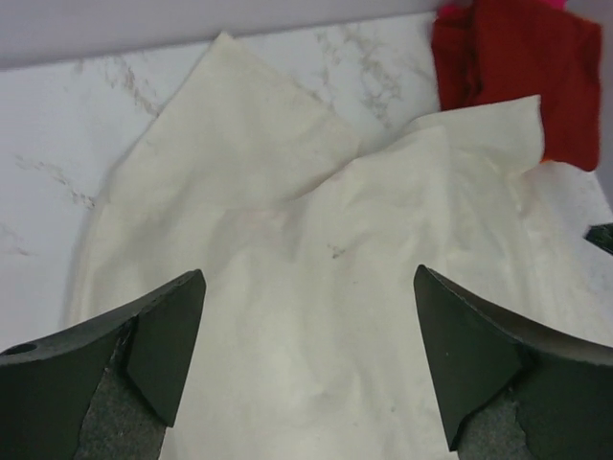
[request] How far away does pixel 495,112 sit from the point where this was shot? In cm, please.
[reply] Estimated at 43.3 cm.
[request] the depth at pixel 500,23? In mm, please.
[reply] Approximately 448 mm.
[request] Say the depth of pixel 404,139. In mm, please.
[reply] 396 mm or so.
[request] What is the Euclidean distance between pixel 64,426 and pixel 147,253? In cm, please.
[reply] Just about 26.2 cm.
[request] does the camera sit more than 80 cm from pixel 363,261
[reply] No
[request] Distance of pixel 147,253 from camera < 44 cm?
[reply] Yes
